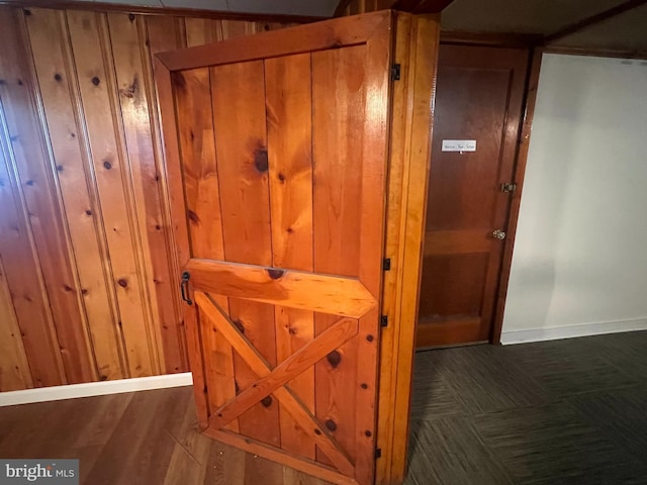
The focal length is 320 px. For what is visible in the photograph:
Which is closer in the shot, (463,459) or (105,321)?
(463,459)

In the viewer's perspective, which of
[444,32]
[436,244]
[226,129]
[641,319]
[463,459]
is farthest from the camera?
[641,319]

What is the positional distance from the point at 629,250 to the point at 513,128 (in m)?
1.50

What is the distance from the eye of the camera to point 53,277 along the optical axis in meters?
1.88

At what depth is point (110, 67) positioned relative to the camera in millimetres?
1668

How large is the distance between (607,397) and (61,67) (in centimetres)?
364

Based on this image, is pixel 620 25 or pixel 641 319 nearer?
pixel 620 25

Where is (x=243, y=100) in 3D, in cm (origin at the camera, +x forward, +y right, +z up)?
(128, -32, 56)

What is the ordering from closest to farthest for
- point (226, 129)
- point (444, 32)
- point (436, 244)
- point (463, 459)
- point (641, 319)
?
point (226, 129) < point (463, 459) < point (444, 32) < point (436, 244) < point (641, 319)

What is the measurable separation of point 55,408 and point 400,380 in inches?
82.6

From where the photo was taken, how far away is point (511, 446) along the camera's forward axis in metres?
1.71

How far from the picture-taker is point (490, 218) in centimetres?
233

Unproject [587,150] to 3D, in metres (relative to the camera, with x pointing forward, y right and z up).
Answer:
(2.31, 1.89, 0.66)

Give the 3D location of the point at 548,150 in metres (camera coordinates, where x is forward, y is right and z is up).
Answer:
(2.27, 1.57, 0.65)

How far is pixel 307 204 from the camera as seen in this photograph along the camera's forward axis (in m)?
1.28

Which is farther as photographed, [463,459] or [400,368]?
[463,459]

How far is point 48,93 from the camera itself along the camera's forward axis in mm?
1646

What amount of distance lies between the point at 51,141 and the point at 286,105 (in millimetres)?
1376

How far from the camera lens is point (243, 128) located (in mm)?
1308

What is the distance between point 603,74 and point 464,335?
2.08m

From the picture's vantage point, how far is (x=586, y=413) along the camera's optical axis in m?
1.91

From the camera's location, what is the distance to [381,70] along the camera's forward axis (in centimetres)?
104

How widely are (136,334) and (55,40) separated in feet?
5.43
